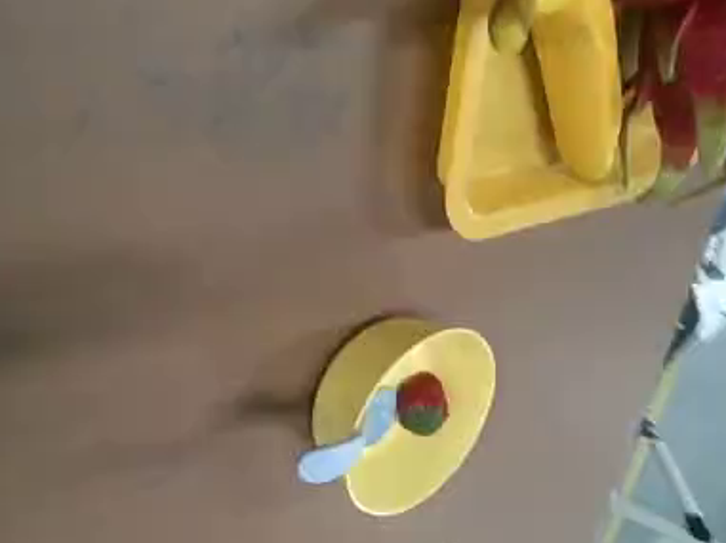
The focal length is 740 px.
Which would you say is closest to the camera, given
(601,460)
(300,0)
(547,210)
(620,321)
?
(300,0)

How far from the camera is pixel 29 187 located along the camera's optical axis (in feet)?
0.880

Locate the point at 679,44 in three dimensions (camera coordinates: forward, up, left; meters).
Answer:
(0.422, 0.120, -0.168)

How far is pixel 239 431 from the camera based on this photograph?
1.270 ft

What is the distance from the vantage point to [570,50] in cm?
39.7

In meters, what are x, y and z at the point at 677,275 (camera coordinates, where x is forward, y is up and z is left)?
(0.683, -0.005, -0.277)

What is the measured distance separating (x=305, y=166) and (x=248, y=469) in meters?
0.171

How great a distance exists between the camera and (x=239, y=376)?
37.3 cm

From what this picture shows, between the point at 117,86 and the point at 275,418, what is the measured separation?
0.657ft

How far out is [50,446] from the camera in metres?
0.311

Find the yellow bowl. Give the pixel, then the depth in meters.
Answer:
(446,431), 0.458 meters

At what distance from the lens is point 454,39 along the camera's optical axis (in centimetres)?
39.0

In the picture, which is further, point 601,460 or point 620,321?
point 601,460

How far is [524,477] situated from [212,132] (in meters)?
0.451

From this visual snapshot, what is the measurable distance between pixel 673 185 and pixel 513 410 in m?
0.209

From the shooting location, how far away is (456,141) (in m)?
0.376

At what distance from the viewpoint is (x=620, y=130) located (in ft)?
1.488

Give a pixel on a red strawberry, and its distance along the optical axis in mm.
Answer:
[423,402], 443 mm

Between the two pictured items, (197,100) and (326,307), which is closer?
(197,100)
